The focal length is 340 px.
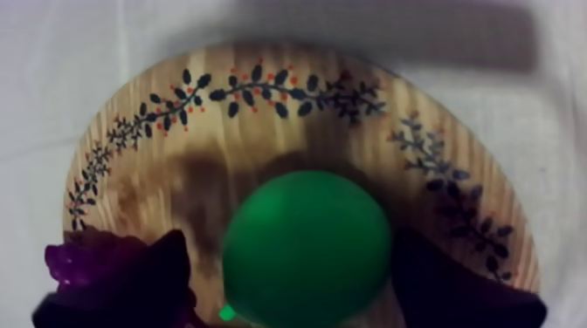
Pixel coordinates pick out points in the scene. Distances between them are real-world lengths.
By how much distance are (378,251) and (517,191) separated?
0.079 m

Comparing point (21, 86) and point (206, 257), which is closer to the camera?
point (206, 257)

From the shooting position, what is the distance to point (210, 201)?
17.0 cm

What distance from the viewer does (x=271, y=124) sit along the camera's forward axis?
0.148 metres

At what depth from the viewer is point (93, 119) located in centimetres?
17.1

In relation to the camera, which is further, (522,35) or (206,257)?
(206,257)

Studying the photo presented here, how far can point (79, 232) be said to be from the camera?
0.195 m

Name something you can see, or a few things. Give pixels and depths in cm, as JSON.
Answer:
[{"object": "smooth green pear", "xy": [307, 249], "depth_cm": 11.1}]

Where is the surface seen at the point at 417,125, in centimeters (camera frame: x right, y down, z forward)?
(4.5, -1.6, 12.9)

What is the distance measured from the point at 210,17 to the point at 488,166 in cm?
14.7

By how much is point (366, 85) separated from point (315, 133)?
0.030m

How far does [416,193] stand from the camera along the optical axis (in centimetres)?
13.6

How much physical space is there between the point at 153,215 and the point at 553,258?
22.1 cm

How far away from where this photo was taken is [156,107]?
159mm

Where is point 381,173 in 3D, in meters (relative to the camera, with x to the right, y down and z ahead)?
(0.032, 0.003, 0.139)

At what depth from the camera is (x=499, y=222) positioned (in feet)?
0.415

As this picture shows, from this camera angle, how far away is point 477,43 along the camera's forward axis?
0.424 ft
